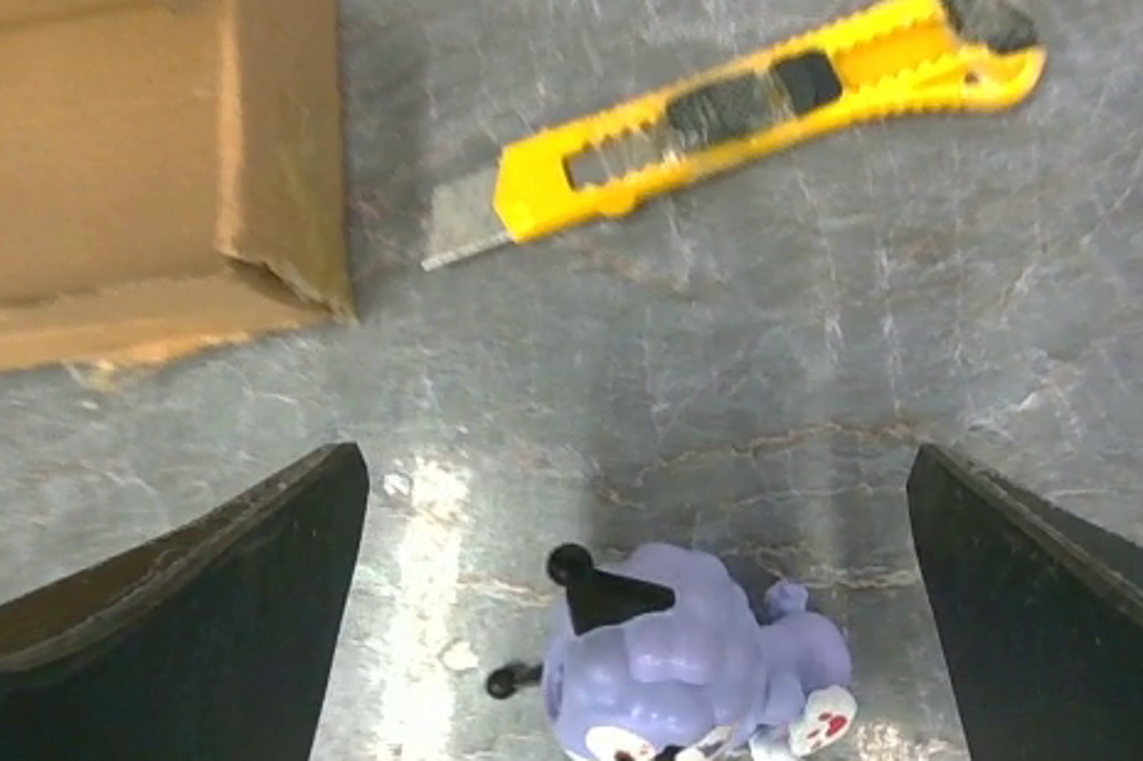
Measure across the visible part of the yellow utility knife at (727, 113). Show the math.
Physical span: about 14.4 cm
Opposite edges: (435, 196), (1035, 27)
Span in the image = sqrt((1035 - 435)^2 + (196 - 27)^2) = 623 px
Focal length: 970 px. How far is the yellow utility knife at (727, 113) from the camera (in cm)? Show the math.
Distance from the camera = focal length * physical span / span in the image = 970 * 14.4 / 623 = 22.4 cm
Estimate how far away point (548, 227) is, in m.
0.224
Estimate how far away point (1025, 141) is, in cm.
22.1
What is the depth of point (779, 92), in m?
0.219
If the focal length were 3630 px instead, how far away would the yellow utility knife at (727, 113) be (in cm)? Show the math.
Distance from the camera = focal length * physical span / span in the image = 3630 * 14.4 / 623 = 83.9 cm
